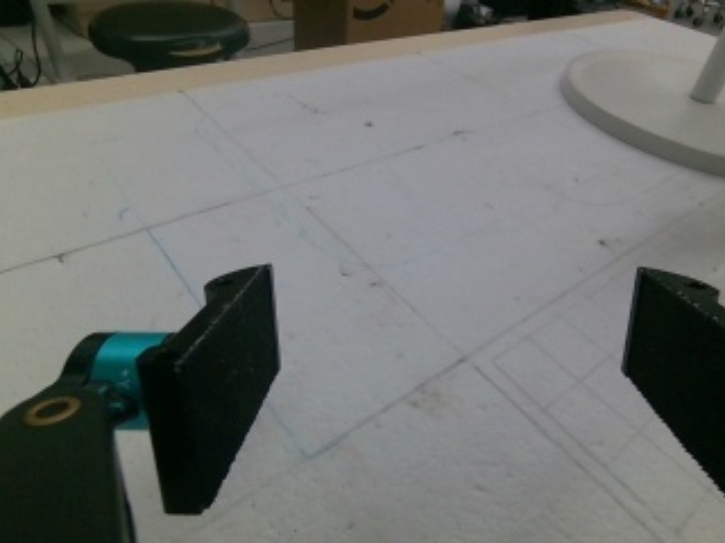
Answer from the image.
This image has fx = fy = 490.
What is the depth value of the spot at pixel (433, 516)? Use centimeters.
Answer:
approximately 13.1 cm
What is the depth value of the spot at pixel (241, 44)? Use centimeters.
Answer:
approximately 104.2 cm
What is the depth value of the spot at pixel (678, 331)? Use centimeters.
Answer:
approximately 8.1 cm
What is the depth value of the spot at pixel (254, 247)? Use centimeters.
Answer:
approximately 21.0 cm
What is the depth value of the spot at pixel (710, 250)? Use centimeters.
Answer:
approximately 22.9 cm
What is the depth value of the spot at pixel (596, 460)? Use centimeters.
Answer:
approximately 14.4 cm
